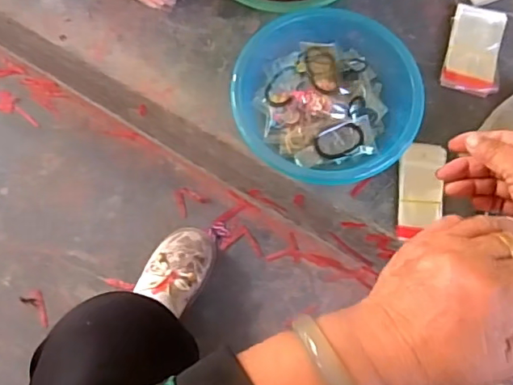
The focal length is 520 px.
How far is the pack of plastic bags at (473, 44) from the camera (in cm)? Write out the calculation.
Edges: (483, 8), (466, 93)
Real size: about 11.6 cm
Size in the image = sqrt((483 - 466)^2 + (93 - 8)^2) = 87 px
Depth = focal length * real size / size in the image = 520 * 11.6 / 87 = 69.3 cm
